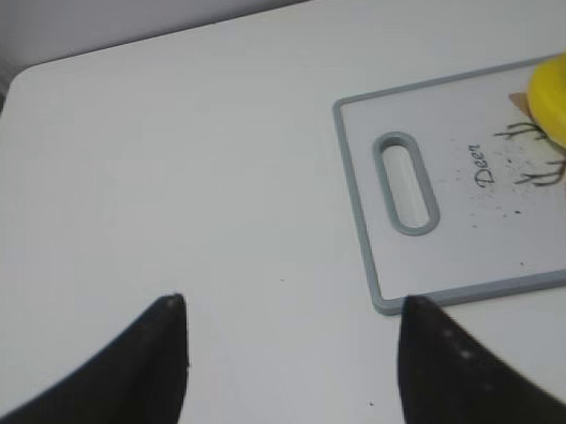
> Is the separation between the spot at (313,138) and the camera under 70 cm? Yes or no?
yes
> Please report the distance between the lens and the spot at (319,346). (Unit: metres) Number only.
0.391
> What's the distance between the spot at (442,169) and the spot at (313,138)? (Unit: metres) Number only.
0.124
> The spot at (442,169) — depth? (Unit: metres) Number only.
0.448
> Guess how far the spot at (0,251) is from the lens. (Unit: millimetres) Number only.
500
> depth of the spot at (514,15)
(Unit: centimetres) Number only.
54.0
